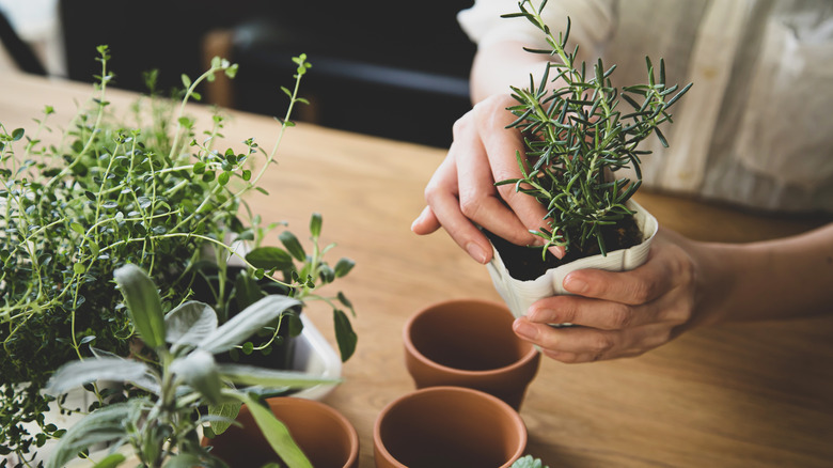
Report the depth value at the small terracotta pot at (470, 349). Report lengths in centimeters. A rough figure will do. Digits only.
67
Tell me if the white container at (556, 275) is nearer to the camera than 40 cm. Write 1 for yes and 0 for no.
0
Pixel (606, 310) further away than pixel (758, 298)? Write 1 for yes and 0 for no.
0
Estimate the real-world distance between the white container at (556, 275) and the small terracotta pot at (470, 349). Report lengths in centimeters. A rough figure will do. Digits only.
12
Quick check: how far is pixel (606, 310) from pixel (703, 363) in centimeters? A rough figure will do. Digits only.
15
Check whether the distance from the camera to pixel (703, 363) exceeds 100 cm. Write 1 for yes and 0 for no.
0
